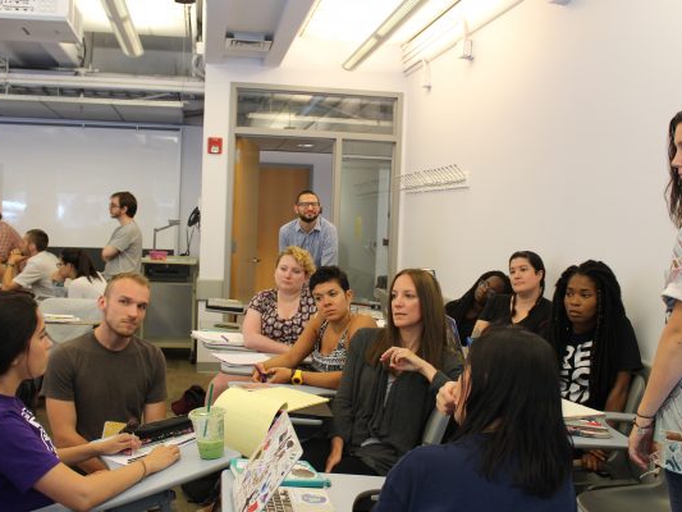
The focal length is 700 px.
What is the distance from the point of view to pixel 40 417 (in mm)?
4955

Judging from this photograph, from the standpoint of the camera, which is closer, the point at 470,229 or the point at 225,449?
the point at 225,449

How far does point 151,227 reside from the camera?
8391 millimetres

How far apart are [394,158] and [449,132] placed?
53.3 inches

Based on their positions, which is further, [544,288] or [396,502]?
[544,288]

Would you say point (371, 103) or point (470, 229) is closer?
point (470, 229)

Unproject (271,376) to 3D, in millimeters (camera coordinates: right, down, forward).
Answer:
(-312, 546, 3160)

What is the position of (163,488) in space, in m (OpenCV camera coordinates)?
(-0.47, 0.62, 1.86)

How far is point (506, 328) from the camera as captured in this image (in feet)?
4.85

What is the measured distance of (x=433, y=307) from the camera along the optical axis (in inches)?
106

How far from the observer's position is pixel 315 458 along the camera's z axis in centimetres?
272

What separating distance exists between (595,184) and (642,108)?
19.4 inches

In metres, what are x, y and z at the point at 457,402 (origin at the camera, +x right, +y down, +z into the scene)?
(0.28, 0.35, 1.66)

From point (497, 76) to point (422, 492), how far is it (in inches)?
154

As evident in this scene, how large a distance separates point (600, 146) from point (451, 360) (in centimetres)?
160

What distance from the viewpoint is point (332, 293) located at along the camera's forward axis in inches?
135

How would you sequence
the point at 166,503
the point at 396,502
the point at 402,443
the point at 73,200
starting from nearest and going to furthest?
the point at 396,502 < the point at 166,503 < the point at 402,443 < the point at 73,200

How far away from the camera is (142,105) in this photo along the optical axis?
711cm

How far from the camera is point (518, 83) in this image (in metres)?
4.45

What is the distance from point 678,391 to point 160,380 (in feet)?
5.92

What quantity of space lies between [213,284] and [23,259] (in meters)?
1.67

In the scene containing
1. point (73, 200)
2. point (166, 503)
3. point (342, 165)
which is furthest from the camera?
point (73, 200)

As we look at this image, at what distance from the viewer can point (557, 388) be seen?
1.40 meters
